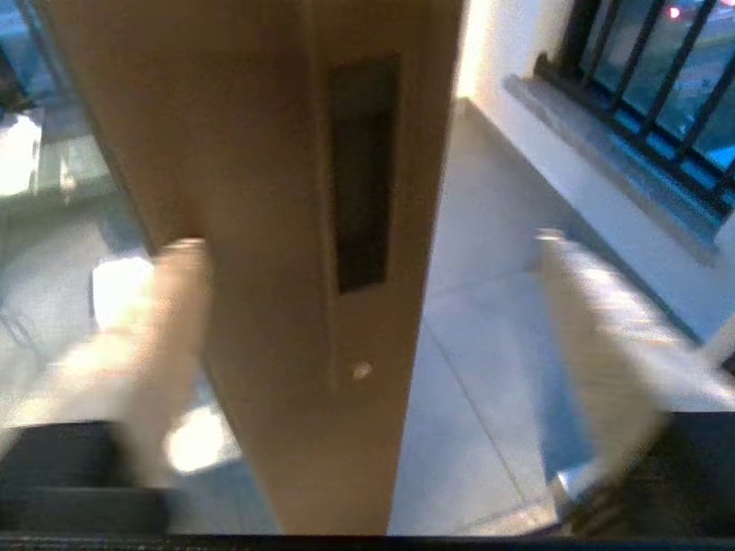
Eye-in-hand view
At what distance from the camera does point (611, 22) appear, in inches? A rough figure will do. 60 in
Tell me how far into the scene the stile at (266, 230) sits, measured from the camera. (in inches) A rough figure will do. 5 in
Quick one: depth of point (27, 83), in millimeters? 1495 mm
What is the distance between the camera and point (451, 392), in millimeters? 1286 mm
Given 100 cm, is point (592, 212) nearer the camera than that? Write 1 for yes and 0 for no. 0
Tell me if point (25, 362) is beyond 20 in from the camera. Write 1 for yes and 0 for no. 1
